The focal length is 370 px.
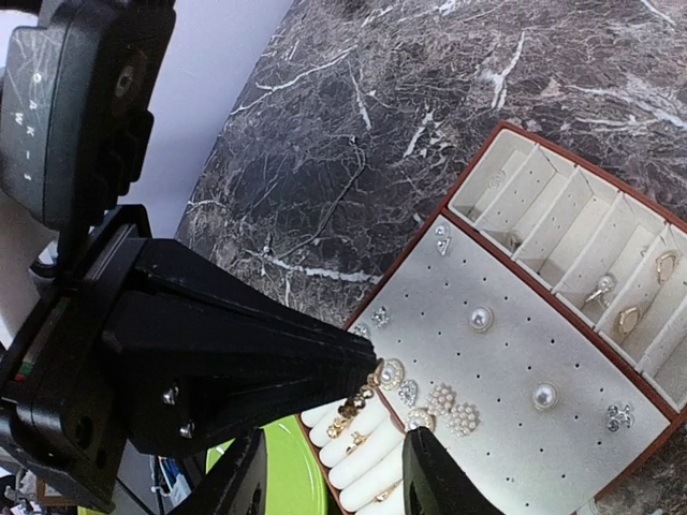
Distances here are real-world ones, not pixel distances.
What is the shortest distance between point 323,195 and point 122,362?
24.3 cm

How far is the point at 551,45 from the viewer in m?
0.18

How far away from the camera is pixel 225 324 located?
9.4 cm

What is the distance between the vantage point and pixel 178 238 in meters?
0.55

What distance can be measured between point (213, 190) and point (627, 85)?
1.590 ft

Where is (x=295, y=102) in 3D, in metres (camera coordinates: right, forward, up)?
(-0.044, 0.400, 0.181)

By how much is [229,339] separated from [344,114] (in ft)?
0.91

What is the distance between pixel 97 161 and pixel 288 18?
0.62 metres

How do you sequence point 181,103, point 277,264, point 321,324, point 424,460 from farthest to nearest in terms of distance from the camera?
1. point 181,103
2. point 277,264
3. point 321,324
4. point 424,460

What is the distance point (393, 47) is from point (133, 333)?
0.32m

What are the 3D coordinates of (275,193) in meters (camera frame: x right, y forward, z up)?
(-0.059, 0.364, 0.065)

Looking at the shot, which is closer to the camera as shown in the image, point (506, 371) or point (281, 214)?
point (506, 371)

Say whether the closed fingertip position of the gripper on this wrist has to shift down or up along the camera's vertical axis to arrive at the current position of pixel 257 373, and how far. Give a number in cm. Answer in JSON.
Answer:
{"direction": "up", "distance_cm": 2.1}

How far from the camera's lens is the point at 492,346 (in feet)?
0.48

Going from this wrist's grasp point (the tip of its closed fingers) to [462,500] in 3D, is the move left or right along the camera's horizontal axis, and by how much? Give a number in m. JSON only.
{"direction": "right", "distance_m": 0.025}

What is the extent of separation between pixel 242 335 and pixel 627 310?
0.14 meters

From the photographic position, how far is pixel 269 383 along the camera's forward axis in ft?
0.37

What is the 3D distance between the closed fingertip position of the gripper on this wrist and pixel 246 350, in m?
0.04

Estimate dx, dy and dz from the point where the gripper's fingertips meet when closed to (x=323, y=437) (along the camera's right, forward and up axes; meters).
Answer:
(-0.006, 0.104, -0.052)

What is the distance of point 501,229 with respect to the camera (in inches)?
6.71

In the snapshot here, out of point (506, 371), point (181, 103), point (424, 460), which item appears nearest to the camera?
point (424, 460)

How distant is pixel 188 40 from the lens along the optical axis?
1.721 feet

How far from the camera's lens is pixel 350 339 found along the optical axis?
0.11m

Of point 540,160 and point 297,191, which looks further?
point 297,191

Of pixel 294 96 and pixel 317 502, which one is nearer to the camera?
pixel 317 502

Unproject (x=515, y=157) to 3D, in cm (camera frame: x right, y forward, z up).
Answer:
(9.5, 17.1, 5.3)

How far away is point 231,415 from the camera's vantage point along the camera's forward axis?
110 mm
